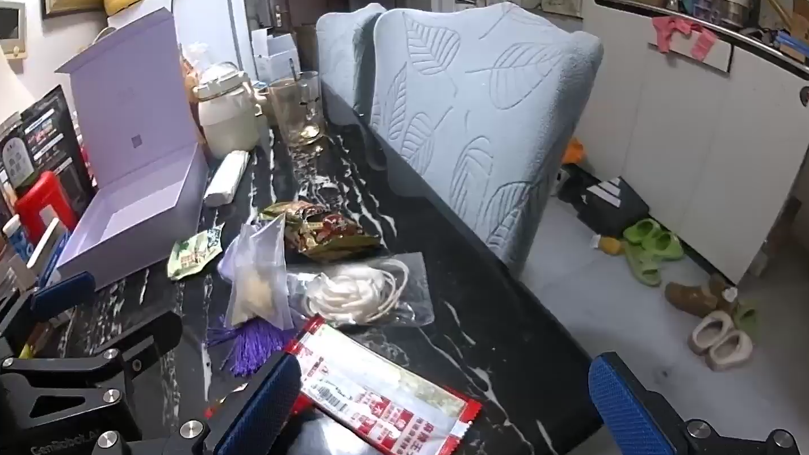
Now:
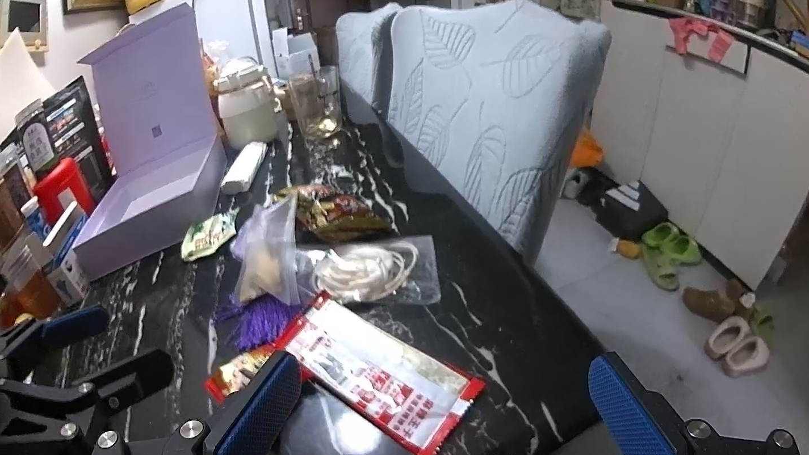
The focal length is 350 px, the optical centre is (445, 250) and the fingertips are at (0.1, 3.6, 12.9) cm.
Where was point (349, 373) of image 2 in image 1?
[348, 399]
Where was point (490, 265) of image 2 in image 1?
[481, 281]
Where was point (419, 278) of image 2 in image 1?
[412, 298]
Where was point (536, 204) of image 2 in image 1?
[524, 218]
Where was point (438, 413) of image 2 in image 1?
[439, 436]
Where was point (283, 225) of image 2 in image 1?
[273, 249]
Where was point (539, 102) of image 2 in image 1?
[528, 115]
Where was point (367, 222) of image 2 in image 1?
[356, 240]
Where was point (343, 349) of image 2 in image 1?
[340, 374]
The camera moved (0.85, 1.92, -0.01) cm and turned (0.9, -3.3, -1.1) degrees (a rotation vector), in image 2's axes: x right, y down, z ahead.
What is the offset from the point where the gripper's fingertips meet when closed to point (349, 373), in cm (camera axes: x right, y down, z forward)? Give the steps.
Same point in image 1: (348, 399)
Lens distortion: too large to triangulate
Depth by eye ≈ 20.1 cm
Right of the camera ≈ -6.0 cm
Down from the camera ≈ 7.6 cm
Offset = (right, down, depth) - fingertips = (-6.0, 7.6, 20.1) - (0.1, 3.6, 12.9) = (-6.1, 4.0, 7.2) cm
Between the fingers? no
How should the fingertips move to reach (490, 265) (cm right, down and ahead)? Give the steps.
Same point in image 1: (481, 281)
Lens distortion: small
Corrected for the turn = (481, 281) rotated by (-0.9, 3.3, 1.1) degrees = (501, 288)
Shift in y = 288 - 265 = 23 px
Pixels from centre = 288 - 250 = 38 px
Depth = (focal length × move down - pixels from centre × move ahead) / shift = (350 × 1.92 - 38 × (-0.01)) / 23 = (672 - (-0.38)) / 23 = 672.38 / 23 = 29.2 cm
Right of the camera = (x - centre x) × depth / focal length = (490 - 445) × 29.2 / 350 = 3.8 cm
Down from the camera = (y - centre y) × depth / focal length = (265 - 250) × 29.2 / 350 = 1.3 cm
Offset = (right, down, depth) - fingertips = (3.8, 1.3, 29.2) - (0.1, 3.6, 12.9) = (3.7, -2.3, 16.3) cm
Between the fingers? no
